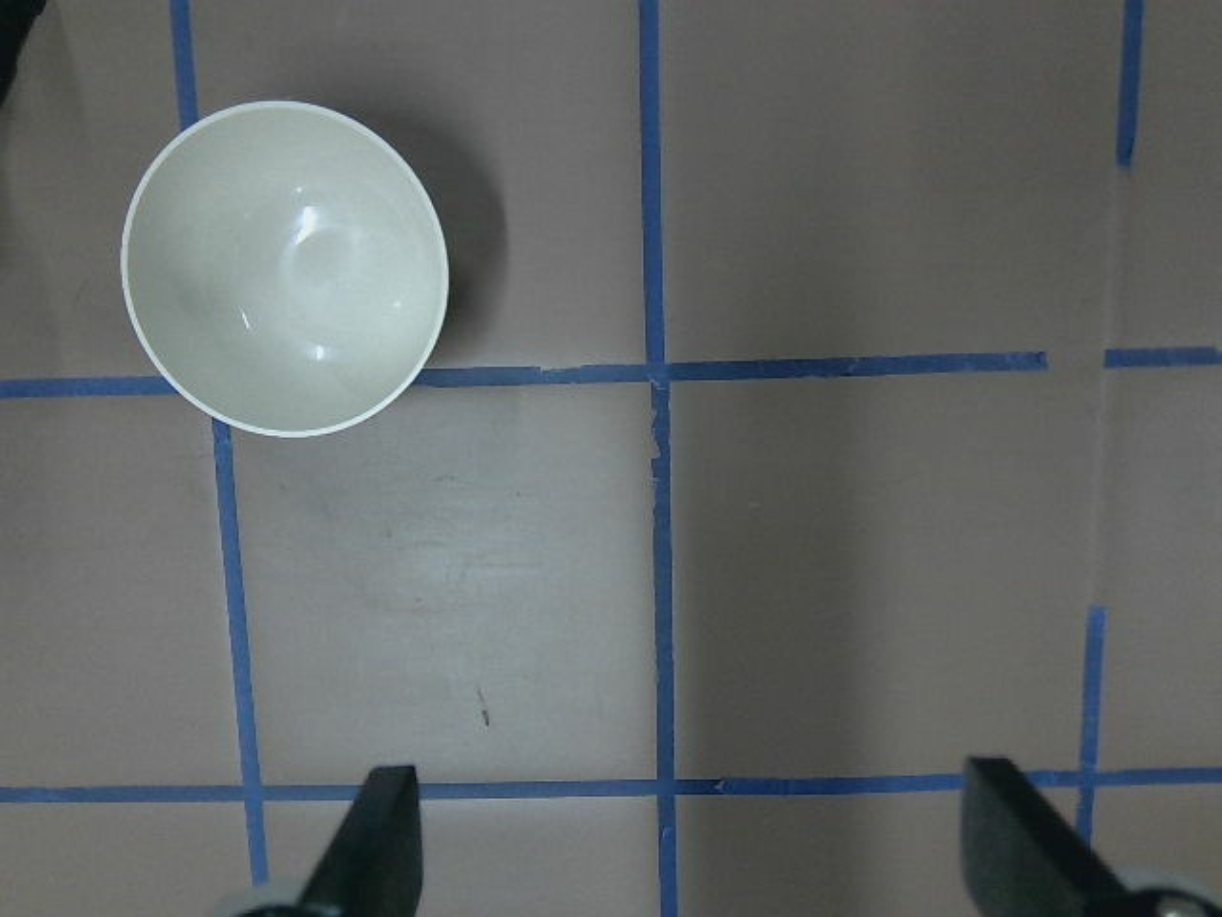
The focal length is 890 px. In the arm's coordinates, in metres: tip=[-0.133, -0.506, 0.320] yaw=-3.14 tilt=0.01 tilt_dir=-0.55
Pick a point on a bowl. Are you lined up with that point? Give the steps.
Bowl: pixel (287, 276)
Spot straight below the gripper: (649, 503)
Error right in the image ≈ -0.189 m
Error up in the image ≈ 0.125 m
Image right, in the arm's axes = (cos(yaw), sin(yaw)) = (cos(-3.14), sin(-3.14)) = (-1.000, -0.002)
Image up, in the arm's axes = (-sin(yaw), cos(yaw)) = (0.002, -1.000)
Move = error right · image right + error up · image up = -0.189 · (-1.000, -0.002) + 0.125 · (0.002, -1.000) = (0.189, -0.125) m
Target = tip + move = (-0.133, -0.506) + (0.189, -0.125) = (0.056, -0.631) m
Distance to move = √(0.189² + (-0.125)²) = 0.227 m
Lined up (within 0.02 m)? 0.227 ≥ 0.02, so no
